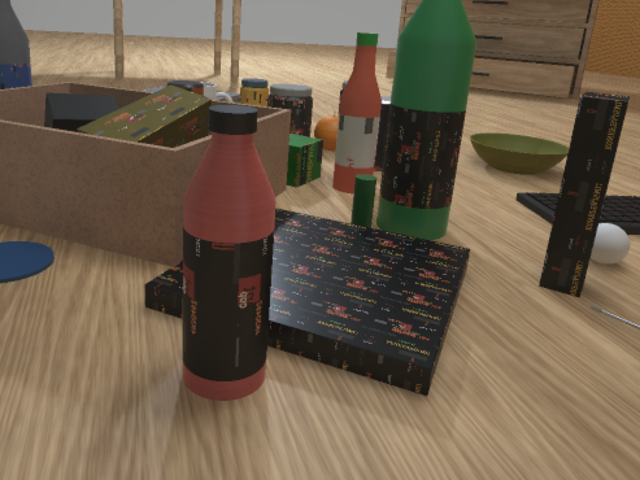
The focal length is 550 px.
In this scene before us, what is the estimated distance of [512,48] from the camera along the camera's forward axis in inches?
88.07

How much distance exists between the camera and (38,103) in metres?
0.810

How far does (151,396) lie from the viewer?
0.371m

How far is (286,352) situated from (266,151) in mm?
347

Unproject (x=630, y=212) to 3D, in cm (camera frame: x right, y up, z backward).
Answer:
(42.8, 4.1, -79.1)

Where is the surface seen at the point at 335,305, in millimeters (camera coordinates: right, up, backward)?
(12, -53, -460)

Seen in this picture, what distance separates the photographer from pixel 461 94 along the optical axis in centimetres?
61.5

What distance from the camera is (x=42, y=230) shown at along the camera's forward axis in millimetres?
589

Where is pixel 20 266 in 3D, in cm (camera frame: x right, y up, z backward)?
(-28.5, -2.5, -51.0)

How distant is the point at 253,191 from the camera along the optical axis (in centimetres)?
33.1

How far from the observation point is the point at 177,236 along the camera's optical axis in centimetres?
53.7

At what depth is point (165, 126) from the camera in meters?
0.644

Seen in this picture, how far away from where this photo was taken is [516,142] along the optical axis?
43.48 inches
